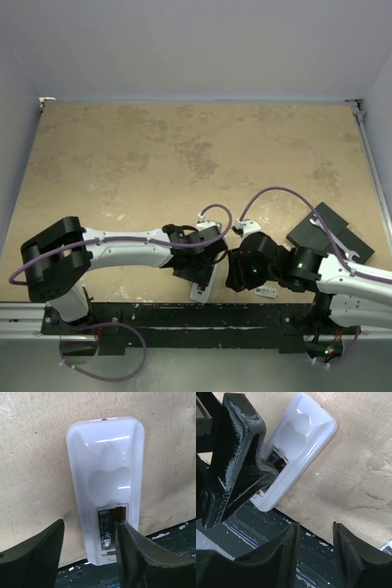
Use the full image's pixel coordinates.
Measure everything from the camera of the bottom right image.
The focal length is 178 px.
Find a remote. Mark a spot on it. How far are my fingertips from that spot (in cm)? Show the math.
Where the fingertips would meet: at (316, 523), depth ≈ 14.8 cm
Remote: at (301, 437), depth ≈ 16.6 cm
Forward = object depth - fingertip depth = 16.6 - 14.8 = 1.8 cm
Right of the fingertips ≈ -1.4 cm
Down from the fingertips ≈ -7.8 cm
Total distance = √(forward² + right² + down²) = √(1.8² + (-1.4)² + (-7.8)²) = 8.1 cm
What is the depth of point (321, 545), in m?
0.207
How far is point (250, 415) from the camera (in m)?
0.077
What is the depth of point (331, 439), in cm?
17.3
